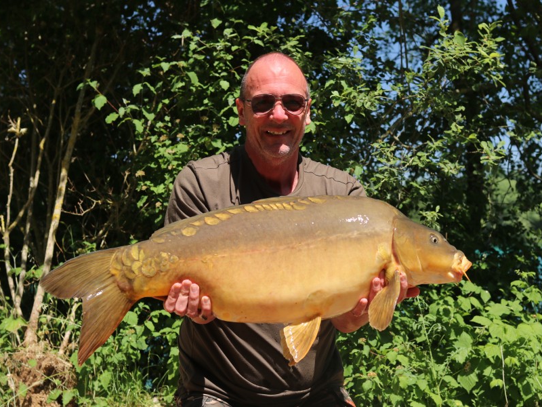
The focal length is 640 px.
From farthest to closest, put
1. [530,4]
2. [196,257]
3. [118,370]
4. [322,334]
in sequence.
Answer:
[530,4]
[118,370]
[322,334]
[196,257]

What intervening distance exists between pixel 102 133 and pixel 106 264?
13.3ft

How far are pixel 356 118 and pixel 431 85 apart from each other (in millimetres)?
627

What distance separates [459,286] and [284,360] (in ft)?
8.60

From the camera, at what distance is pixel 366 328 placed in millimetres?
4415

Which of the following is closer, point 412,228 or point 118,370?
point 412,228

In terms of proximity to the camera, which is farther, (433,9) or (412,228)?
(433,9)

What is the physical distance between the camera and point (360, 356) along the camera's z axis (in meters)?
4.24

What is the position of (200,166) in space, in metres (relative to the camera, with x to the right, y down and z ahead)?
(-0.31, -0.16, 2.77)

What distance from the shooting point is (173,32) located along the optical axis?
5746 millimetres

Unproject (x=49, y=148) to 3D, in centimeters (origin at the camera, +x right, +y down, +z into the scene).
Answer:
(-212, -52, 614)

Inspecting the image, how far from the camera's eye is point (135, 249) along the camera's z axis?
2.22 meters

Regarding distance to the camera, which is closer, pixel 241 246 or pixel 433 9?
pixel 241 246

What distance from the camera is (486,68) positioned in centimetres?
488

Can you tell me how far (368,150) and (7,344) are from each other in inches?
128

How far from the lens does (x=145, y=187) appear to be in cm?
516

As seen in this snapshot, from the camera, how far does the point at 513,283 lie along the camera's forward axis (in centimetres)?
443

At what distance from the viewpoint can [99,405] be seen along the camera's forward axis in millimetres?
4493

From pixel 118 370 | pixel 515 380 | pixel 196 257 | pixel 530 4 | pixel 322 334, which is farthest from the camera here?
pixel 530 4

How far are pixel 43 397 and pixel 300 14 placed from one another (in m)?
3.76

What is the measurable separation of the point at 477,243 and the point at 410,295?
3200 millimetres

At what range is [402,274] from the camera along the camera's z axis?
2.33 meters

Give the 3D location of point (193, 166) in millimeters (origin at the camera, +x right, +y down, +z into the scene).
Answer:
(-337, -160, 2787)
